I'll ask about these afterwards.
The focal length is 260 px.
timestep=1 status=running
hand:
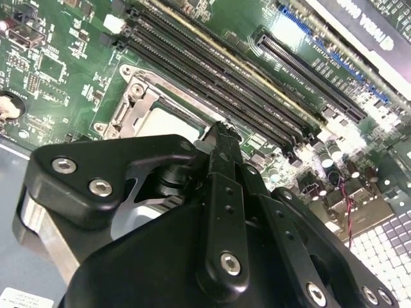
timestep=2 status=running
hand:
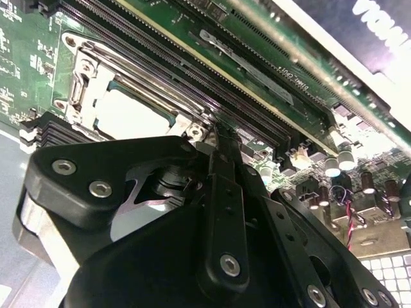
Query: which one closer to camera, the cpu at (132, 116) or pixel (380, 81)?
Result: I'd say pixel (380, 81).
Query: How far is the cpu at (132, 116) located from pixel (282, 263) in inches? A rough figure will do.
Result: They're about 5 in apart.
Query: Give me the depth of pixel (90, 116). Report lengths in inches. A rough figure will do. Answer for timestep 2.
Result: Pixel (90, 116) sits about 6 in away.
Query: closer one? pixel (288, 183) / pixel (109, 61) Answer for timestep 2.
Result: Pixel (109, 61) is nearer the lens.
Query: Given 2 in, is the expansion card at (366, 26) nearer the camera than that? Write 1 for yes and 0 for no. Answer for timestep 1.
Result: 0
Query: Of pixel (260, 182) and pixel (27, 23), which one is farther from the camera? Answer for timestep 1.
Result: Pixel (27, 23) is more distant.
